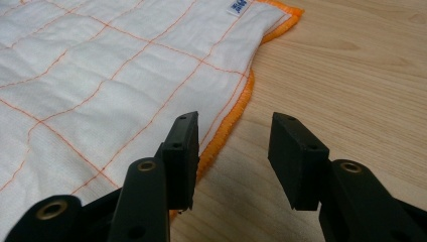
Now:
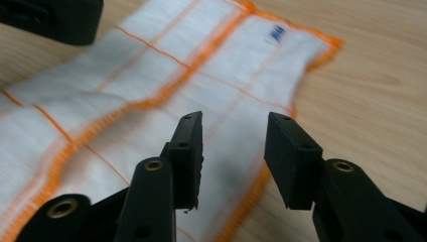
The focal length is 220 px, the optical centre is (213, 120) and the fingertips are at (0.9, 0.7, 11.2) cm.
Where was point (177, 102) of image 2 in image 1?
[133, 73]
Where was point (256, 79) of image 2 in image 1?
[215, 48]
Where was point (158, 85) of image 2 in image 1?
[112, 58]
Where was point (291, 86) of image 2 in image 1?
[250, 54]
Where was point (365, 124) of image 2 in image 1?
[323, 87]
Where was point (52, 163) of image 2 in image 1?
out of view
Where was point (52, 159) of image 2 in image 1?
out of view
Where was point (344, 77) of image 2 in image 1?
[303, 44]
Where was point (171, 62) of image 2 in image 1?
[129, 36]
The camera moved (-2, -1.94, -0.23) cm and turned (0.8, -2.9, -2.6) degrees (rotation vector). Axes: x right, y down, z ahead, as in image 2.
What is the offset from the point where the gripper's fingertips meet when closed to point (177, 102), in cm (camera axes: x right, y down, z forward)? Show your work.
In image 1: (133, 73)
Lens distortion: small
Corrected for the turn = (133, 73) rotated by (-0.8, 2.9, 2.6) degrees = (148, 74)
Disparity in x = 148 - 177 = -29 px
Pixels from centre = 148 - 213 = -65 px
Depth = (focal length * move right - pixels from centre * move ahead) / disparity = (220 * (-2) - (-65) * (-0.23)) / (-29) = (-440 - 14.95) / (-29) = -454.95 / (-29) = 15.7 cm
Right of the camera = (x - centre x) * depth / focal length = (177 - 213) * 15.7 / 220 = -2.6 cm
Down from the camera = (y - centre y) * depth / focal length = (102 - 120) * 15.7 / 220 = -1.3 cm
Offset = (right, down, depth) - fingertips = (-2.6, -1.3, 15.7) - (0.9, 0.7, 11.2) = (-3.5, -2.0, 4.5) cm
Between the fingers? no
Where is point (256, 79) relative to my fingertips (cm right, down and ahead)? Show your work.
In image 1: (215, 48)
Lens distortion: small
Corrected for the turn = (215, 48) rotated by (-0.8, 2.9, 2.6) degrees = (229, 52)
Disparity in x = 229 - 256 = -27 px
Pixels from centre = 229 - 213 = 16 px
Depth = (focal length * move right - pixels from centre * move ahead) / disparity = (220 * (-2) - 16 * (-0.23)) / (-27) = (-440 - (-3.68)) / (-27) = -436.32 / (-27) = 16.2 cm
Right of the camera = (x - centre x) * depth / focal length = (256 - 213) * 16.2 / 220 = 3.2 cm
Down from the camera = (y - centre y) * depth / focal length = (79 - 120) * 16.2 / 220 = -3.0 cm
Offset = (right, down, depth) - fingertips = (3.2, -3.0, 16.2) - (0.9, 0.7, 11.2) = (2.3, -3.7, 5.0) cm
Between the fingers? no
